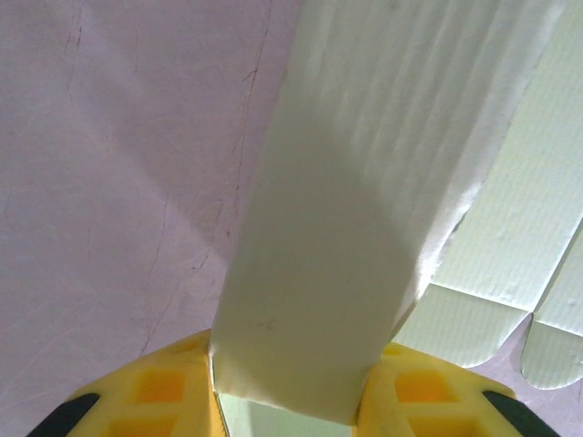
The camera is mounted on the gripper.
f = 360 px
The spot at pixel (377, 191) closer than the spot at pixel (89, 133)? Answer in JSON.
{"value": true}

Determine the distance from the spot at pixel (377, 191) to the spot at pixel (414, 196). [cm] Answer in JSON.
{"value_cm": 0.6}

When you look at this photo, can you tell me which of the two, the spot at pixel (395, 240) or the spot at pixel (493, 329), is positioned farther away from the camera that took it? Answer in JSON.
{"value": "spot at pixel (493, 329)"}

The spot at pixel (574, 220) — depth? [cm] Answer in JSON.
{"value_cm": 16.8}

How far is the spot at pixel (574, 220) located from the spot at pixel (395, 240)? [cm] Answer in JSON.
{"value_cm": 15.8}

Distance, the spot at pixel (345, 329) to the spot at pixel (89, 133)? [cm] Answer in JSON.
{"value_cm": 15.5}

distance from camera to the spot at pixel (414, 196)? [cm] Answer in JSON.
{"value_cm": 6.0}

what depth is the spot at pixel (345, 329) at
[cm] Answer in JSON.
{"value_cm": 6.8}

